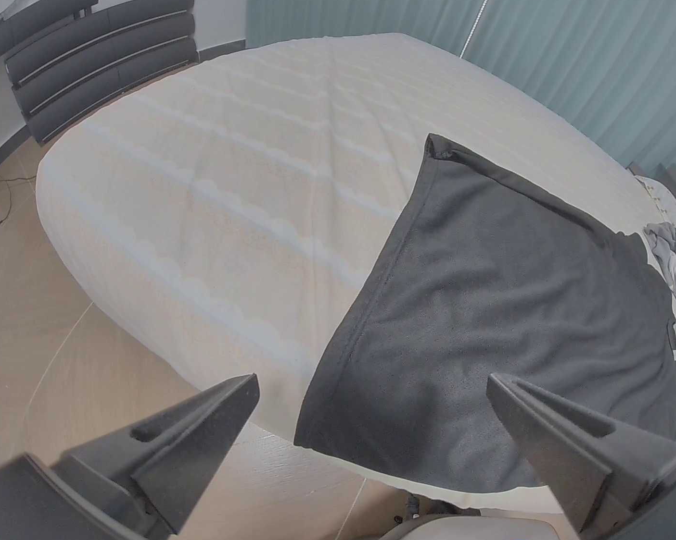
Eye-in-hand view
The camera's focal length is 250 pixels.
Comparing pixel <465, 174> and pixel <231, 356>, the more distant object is pixel <465, 174>.
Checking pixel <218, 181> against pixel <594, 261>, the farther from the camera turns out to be pixel <594, 261>.
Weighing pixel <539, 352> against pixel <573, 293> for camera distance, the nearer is pixel <539, 352>.
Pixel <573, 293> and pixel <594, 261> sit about 4.3 inches from each other.
